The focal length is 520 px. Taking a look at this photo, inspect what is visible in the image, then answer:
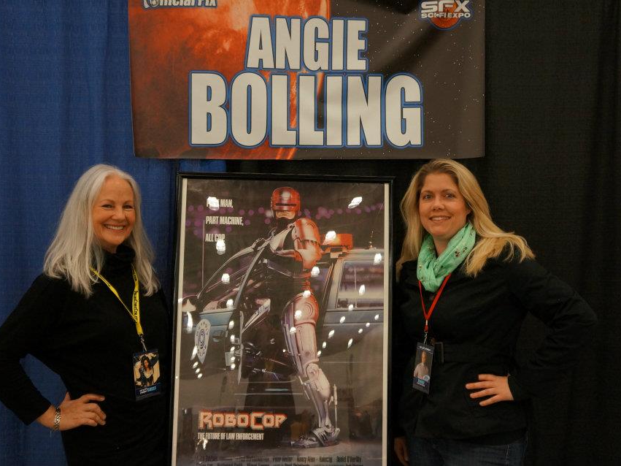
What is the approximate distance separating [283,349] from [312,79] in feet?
3.71

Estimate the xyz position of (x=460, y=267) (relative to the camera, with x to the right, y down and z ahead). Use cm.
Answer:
(50, 11, 170)

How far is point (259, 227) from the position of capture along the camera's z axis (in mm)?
1940

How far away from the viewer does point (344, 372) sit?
75.4 inches

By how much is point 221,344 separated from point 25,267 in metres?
0.99

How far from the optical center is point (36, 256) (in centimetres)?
222

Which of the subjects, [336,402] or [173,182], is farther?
[173,182]

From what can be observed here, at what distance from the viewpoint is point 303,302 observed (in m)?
1.92

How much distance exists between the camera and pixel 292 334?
1910 mm

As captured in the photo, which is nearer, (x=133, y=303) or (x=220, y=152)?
(x=133, y=303)

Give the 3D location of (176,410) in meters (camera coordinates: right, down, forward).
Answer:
(-0.48, 0.64, 1.85)

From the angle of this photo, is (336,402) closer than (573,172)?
Yes

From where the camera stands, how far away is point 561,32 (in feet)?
7.41

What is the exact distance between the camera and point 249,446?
1873mm

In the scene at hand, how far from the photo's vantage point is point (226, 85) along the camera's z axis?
2.20m

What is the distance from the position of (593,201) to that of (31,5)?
102 inches

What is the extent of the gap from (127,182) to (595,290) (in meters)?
2.00

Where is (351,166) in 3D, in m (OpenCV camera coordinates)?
(0.18, -0.29, 2.28)

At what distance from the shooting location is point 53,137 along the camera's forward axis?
2229 mm

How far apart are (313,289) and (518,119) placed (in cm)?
120

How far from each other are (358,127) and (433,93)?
0.35 metres
